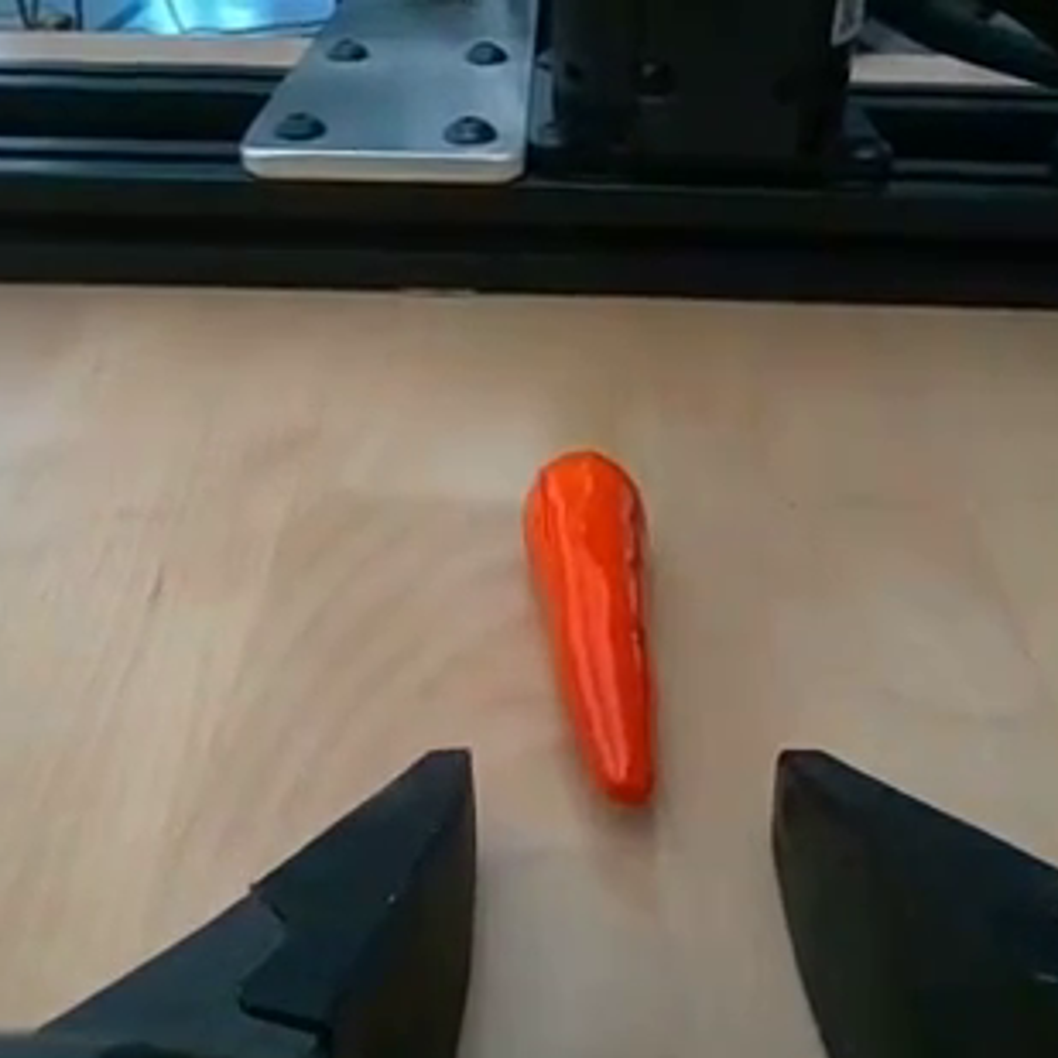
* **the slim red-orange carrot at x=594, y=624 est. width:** 0.011 m
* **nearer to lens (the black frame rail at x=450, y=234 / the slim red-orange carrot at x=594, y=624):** the slim red-orange carrot
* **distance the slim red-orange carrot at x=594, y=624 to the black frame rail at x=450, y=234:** 0.103 m
